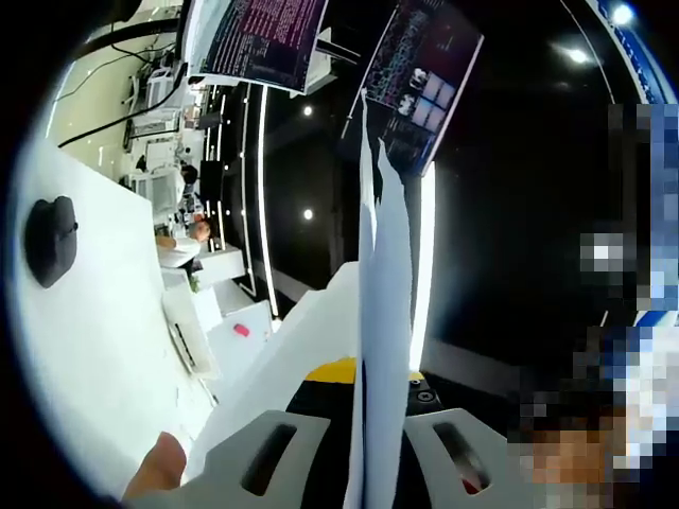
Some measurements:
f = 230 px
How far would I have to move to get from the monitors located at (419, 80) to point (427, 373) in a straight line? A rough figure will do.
10 feet
